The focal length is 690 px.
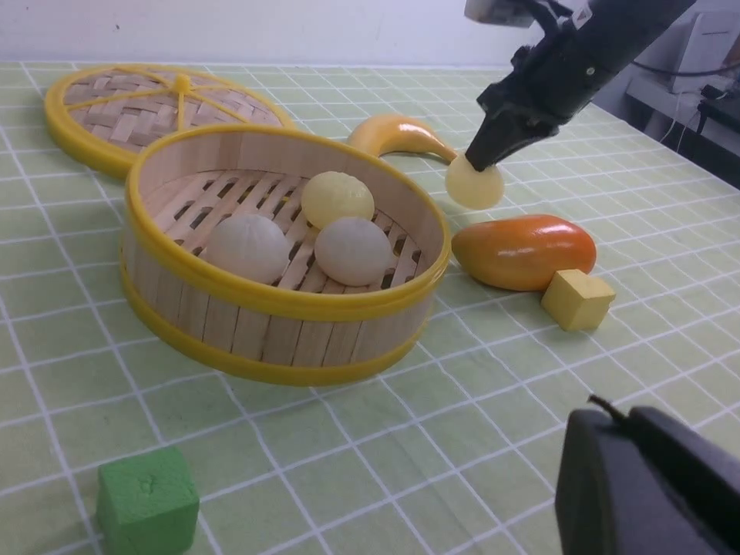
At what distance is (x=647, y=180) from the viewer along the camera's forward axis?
94.1 centimetres

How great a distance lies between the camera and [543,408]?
1.574ft

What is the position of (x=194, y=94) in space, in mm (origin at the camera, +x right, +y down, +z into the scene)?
(-156, -163, 618)

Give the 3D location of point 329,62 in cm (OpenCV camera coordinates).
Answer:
(-5.3, -27.8, 90.5)

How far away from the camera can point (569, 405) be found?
48.9 centimetres

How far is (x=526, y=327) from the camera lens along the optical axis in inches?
21.80

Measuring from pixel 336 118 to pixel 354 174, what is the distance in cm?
25.1

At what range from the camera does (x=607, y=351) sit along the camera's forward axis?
564 millimetres

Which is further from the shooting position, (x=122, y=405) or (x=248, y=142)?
(x=248, y=142)

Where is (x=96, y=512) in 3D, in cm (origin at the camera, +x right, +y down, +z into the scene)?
(-12.6, 10.8, 31.7)

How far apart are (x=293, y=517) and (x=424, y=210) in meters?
0.251

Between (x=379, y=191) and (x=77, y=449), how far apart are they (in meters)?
0.295

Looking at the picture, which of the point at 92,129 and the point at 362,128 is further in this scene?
the point at 362,128

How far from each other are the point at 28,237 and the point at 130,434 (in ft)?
0.602

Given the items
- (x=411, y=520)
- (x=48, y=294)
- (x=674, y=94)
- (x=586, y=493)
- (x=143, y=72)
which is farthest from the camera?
(x=674, y=94)

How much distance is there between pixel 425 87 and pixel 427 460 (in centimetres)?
65.9

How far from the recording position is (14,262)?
439 mm

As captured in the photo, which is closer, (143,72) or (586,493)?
(586,493)

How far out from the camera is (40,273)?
17.24 inches

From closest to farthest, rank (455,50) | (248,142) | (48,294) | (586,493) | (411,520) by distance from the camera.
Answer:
(586,493), (411,520), (48,294), (248,142), (455,50)

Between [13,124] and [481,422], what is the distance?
449 mm

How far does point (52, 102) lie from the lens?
1.886 ft

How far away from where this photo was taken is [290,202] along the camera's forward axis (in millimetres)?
535
